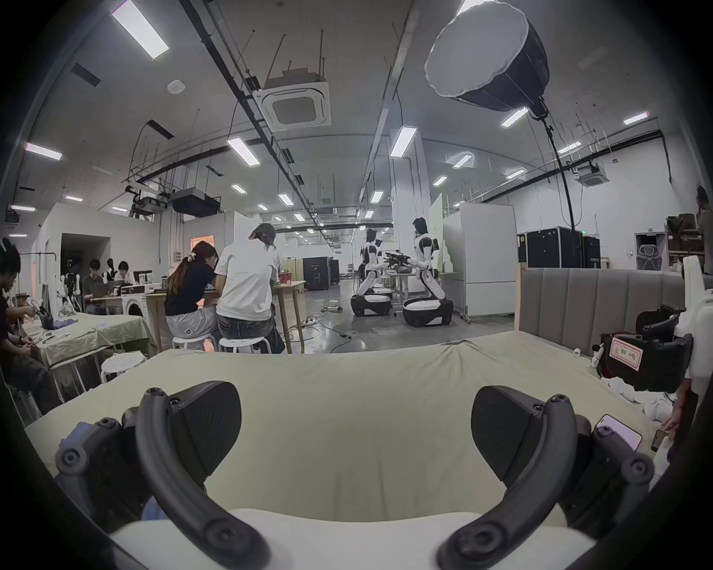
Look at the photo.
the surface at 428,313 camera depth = 270 centimeters
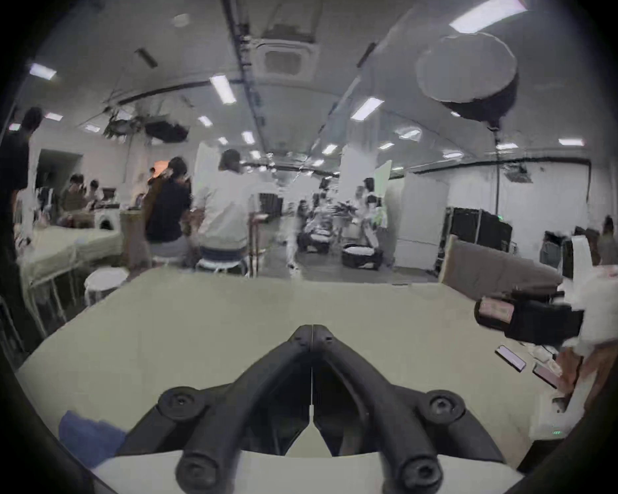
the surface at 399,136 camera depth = 609 centimeters
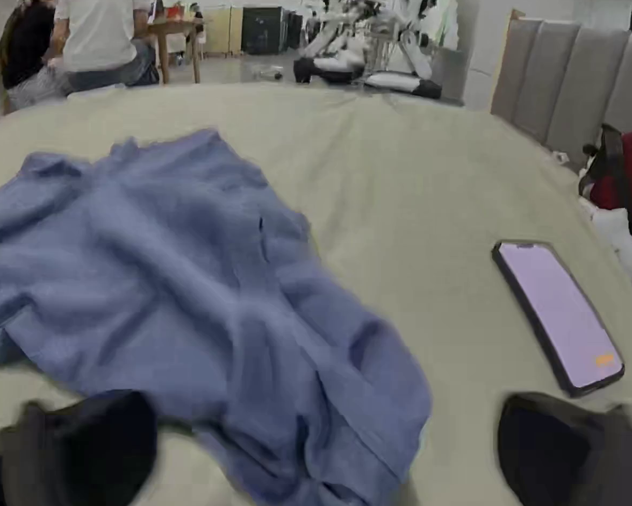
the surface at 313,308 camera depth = 17 centimeters
